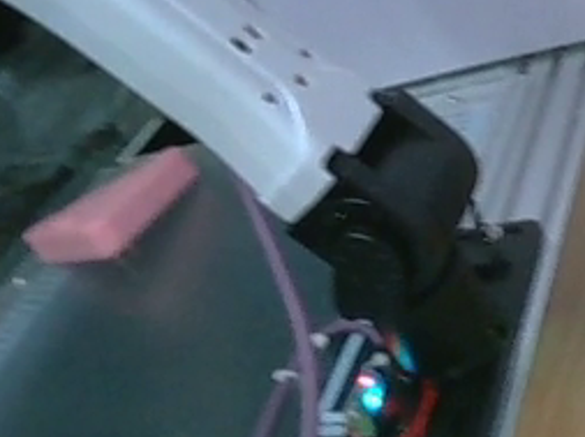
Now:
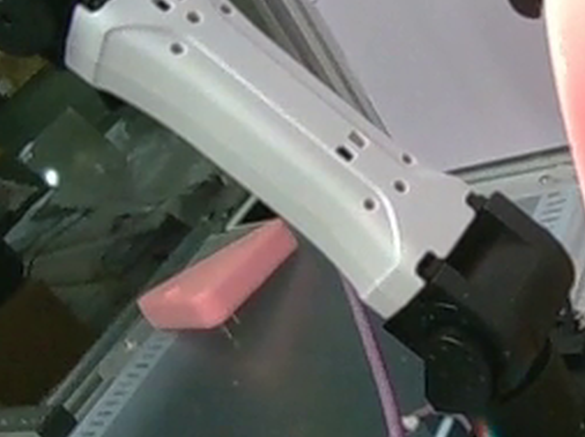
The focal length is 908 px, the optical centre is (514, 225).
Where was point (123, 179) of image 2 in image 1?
[10, 129]
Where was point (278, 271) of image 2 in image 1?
[178, 202]
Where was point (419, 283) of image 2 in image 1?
[327, 178]
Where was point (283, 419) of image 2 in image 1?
[185, 346]
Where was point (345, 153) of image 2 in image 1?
[241, 45]
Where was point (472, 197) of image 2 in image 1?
[378, 94]
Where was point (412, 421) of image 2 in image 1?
[320, 339]
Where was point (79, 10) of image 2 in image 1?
out of view
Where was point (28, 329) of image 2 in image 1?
out of view
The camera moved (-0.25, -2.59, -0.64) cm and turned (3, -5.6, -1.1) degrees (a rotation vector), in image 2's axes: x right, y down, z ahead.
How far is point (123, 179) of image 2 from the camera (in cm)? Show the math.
In image 1: (10, 129)
Lens distortion: small
With the camera's turn undone = (10, 129) rotated by (-3, 5.6, 1.1) degrees = (124, 172)
Shift in y = 172 - 179 = -7 px, too small to triangulate
Depth ≈ 334.8 cm
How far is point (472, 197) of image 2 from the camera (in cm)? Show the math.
In image 1: (378, 94)
Lens distortion: small
With the camera's turn undone = (378, 94) rotated by (-3, 5.6, 1.1) degrees = (470, 142)
Shift in y = 142 - 197 = -55 px
Pixels from centre = 142 - 225 = -83 px
Depth = (focal length × move down - pixels from centre × move ahead) / shift = (908 × (-2.59) - (-83) × (-0.64)) / (-55) = (-2351.72 - 53.12) / (-55) = -2404.84 / (-55) = 43.7 cm
